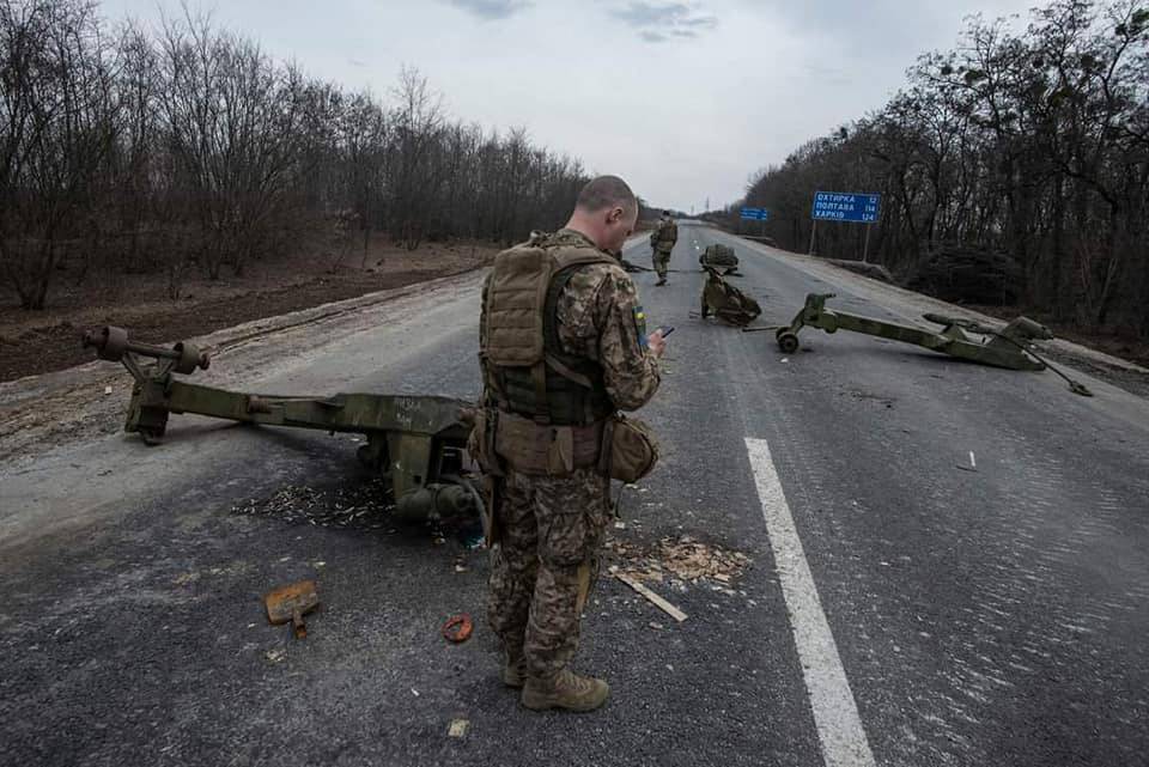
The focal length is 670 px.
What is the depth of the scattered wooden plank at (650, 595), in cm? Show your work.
Opposite edges: (616, 573), (686, 621)
Physical size ≈ 38.9 cm
Size in pixels = sqrt((686 - 616)^2 + (621 - 573)^2) = 85 px
Depth = focal length * physical size / size in pixels = 670 * 38.9 / 85 = 306.6 cm
